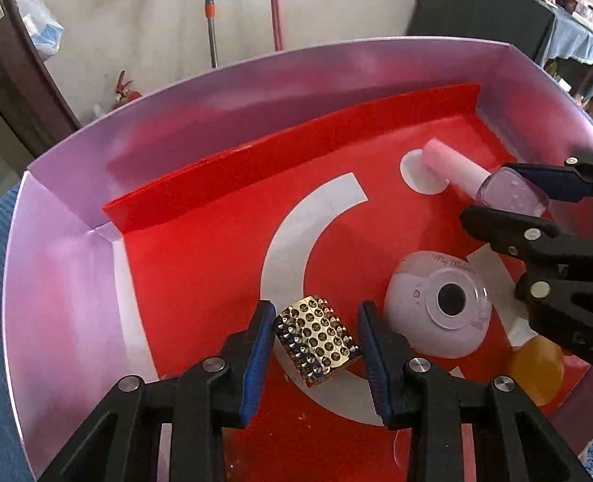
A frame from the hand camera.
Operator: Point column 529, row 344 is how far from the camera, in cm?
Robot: 9.9 centimeters
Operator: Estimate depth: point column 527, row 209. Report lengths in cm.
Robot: 11.0 centimeters
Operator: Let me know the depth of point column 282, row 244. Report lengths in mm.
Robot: 144 millimeters
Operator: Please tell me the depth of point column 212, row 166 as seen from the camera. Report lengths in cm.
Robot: 13.6 centimeters
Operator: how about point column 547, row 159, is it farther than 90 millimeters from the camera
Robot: Yes
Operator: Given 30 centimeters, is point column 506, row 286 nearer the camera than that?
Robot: Yes
